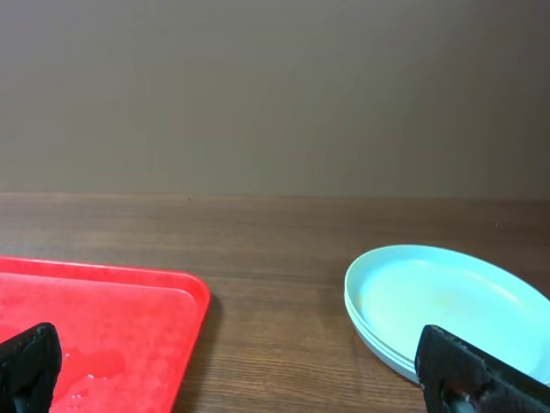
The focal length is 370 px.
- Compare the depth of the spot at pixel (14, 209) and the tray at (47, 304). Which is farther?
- I think the spot at pixel (14, 209).
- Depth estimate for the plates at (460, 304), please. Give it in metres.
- It's about 0.379 metres away.
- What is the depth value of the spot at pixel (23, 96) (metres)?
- It's about 0.568 metres away.
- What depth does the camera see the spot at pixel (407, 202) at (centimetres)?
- It's 61.4 centimetres away.
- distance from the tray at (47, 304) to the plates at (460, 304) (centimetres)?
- approx 41.5 centimetres
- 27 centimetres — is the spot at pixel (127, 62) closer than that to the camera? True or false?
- false
